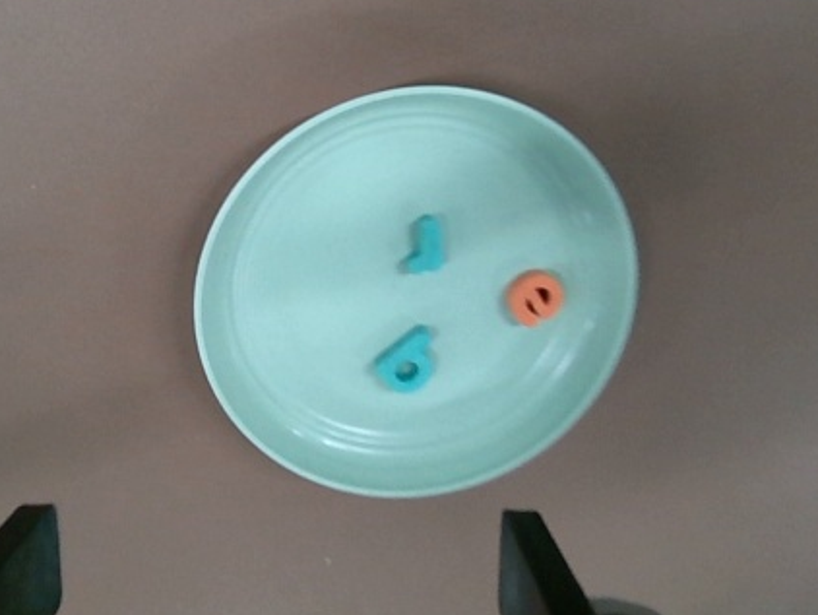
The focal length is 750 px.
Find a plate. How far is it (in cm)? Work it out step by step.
Position in the image: (367, 352)
Opposite edges: (194, 291), (636, 291)
Span in the image = 636 - 194 = 442 px
Real span ~ 19.7 cm
Distance = focal length * real span / span in the image = 750 * 19.7 / 442 = 33.4 cm
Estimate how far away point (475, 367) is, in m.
0.367
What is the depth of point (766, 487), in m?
0.414
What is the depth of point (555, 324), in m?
0.359
